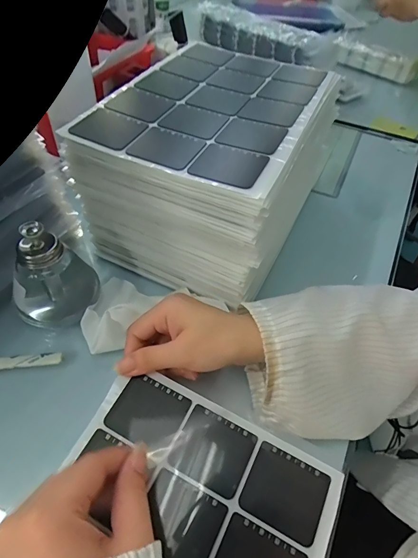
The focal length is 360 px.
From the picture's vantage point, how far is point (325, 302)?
30.5cm

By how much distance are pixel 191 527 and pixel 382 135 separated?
0.650m

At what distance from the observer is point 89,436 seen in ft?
0.925

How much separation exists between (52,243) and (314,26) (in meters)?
1.043

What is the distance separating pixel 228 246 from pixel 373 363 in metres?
0.155

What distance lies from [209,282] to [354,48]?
781 millimetres

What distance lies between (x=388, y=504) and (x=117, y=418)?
0.244m

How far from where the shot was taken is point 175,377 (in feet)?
1.046

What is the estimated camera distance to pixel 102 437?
0.283 meters

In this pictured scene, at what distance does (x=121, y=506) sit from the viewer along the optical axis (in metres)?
0.204

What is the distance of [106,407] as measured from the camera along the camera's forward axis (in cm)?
31.7

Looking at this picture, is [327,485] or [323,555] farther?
[327,485]

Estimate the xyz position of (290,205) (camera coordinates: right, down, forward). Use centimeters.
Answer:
(10.3, -9.3, 46.0)

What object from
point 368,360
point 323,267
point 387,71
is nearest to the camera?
point 368,360

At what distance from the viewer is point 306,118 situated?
0.355 metres

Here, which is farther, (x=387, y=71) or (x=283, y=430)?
(x=387, y=71)

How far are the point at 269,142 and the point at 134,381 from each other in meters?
0.255

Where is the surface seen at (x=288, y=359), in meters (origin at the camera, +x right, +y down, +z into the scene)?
(0.059, 0.060, 0.272)

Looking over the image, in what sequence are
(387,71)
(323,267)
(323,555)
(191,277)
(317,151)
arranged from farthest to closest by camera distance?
(387,71) → (323,267) → (317,151) → (191,277) → (323,555)

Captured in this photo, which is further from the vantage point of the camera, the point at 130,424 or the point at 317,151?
the point at 317,151

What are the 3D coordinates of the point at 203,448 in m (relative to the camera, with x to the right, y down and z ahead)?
(-0.004, 0.130, 0.280)

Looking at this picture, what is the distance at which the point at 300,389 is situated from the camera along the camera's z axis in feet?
0.905

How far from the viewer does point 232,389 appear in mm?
326
